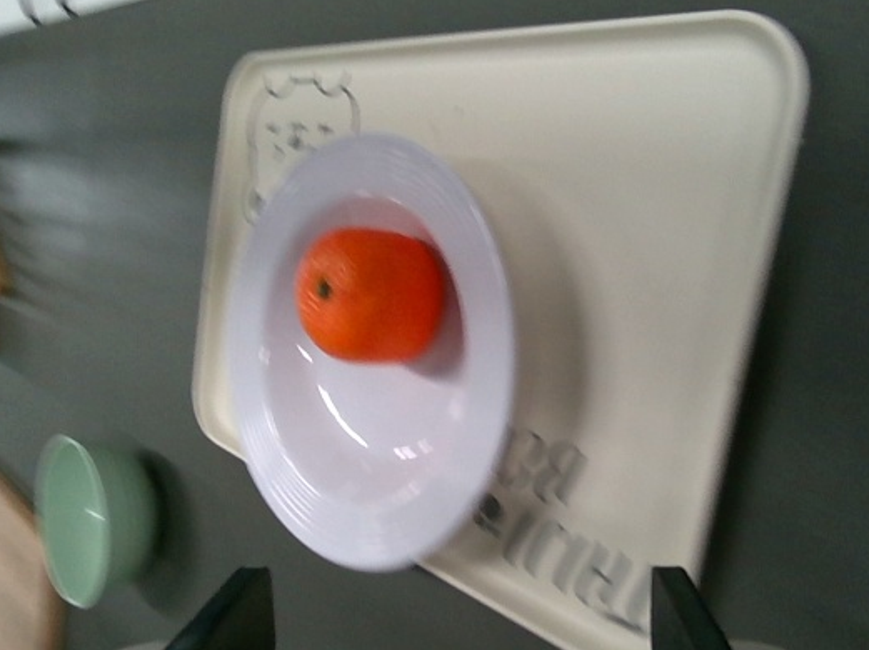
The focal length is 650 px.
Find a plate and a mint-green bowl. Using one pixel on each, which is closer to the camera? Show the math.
Plate: at (371, 457), depth: about 37.2 cm
Mint-green bowl: at (107, 524), depth: about 47.6 cm
Compare the depths: 37.2 < 47.6
Closer: plate
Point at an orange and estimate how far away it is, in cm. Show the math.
Position in the image: (371, 287)
Edges: (296, 294), (444, 294)
Span in pixels = 444 - 296 = 148 px
Physical span: about 7.2 cm
Depth = focal length * physical span / span in pixels = 650 * 7.2 / 148 = 31.6 cm
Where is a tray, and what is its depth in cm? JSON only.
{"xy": [622, 149], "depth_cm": 27.3}
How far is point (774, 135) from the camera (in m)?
0.237
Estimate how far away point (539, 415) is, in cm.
30.1
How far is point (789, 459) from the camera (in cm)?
23.7
